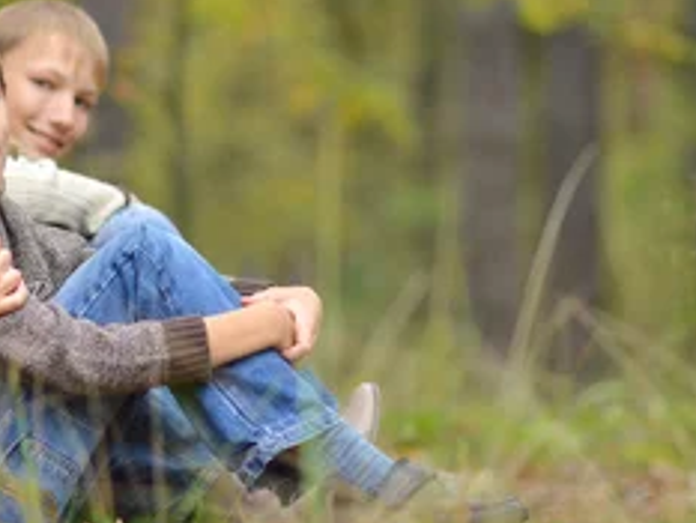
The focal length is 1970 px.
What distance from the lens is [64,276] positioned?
4.06m

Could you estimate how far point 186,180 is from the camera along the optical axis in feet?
26.7

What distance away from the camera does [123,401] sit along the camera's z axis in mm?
3895

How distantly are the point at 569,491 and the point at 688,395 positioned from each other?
119cm

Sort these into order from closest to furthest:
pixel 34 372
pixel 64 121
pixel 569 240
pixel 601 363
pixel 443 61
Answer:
pixel 34 372 < pixel 64 121 < pixel 601 363 < pixel 569 240 < pixel 443 61

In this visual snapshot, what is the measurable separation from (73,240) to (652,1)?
12.0 meters

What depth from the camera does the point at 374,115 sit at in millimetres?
11886

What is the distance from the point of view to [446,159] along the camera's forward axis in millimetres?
16320

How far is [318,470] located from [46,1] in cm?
154

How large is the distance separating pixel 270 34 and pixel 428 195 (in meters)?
5.59

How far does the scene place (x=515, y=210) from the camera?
10480mm

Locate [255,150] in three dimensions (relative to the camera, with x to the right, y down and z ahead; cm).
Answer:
(-86, -104, 1848)

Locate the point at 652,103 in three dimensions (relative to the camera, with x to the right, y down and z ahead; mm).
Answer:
(2723, -1429, 18099)

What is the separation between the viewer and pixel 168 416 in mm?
3873

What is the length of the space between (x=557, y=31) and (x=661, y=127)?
7.72 meters

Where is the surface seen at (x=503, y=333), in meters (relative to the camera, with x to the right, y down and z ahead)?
(0.80, 0.37, 10.35)

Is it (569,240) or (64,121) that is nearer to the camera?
(64,121)

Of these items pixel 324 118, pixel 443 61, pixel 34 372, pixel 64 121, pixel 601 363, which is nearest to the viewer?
pixel 34 372

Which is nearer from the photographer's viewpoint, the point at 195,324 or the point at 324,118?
the point at 195,324

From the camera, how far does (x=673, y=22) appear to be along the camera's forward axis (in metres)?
10.2

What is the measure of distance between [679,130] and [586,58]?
243 inches

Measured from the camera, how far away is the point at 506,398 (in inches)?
256

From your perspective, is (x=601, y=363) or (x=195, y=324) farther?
(x=601, y=363)
